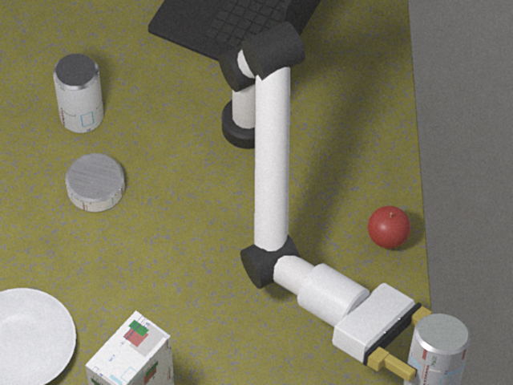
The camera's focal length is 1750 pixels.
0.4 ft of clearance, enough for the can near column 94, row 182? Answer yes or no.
Yes.
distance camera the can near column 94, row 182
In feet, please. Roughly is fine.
The estimated depth of the can near column 94, row 182 from the camera is 8 ft.
